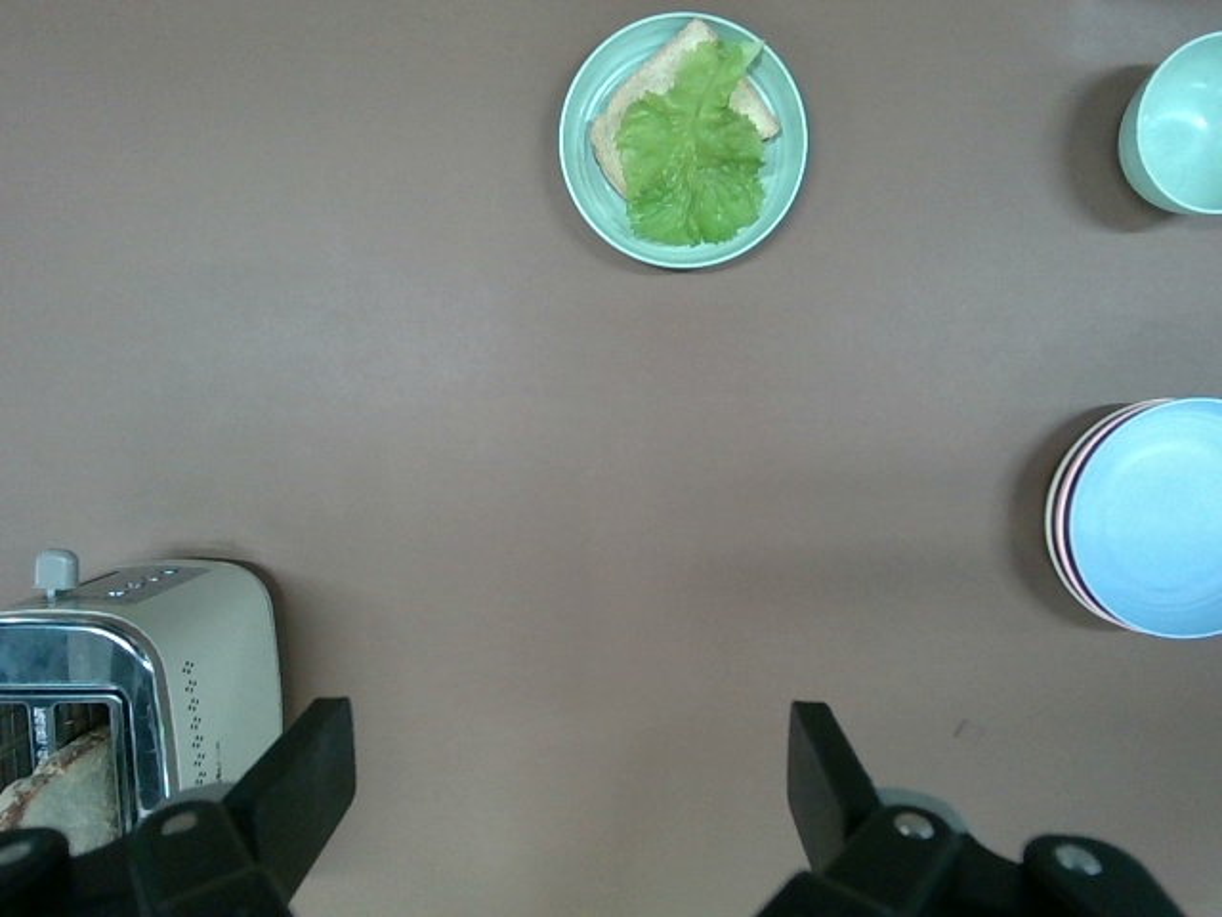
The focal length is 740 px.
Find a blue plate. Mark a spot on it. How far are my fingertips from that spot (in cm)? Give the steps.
Where the fingertips would meet: at (570, 746), depth ≈ 16.4 cm
Blue plate: at (1154, 516), depth ≈ 62.7 cm
Forward = object depth − fingertip depth = 62.7 − 16.4 = 46.3 cm
Right of the fingertips ≈ 46.9 cm
Down from the fingertips ≈ -1.9 cm
Straight-line distance = √(forward² + right² + down²) = √(46.3² + 46.9² + (-1.9)²) = 65.9 cm
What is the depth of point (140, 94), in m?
0.603
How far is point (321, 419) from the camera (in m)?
0.628
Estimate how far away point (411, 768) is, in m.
0.654
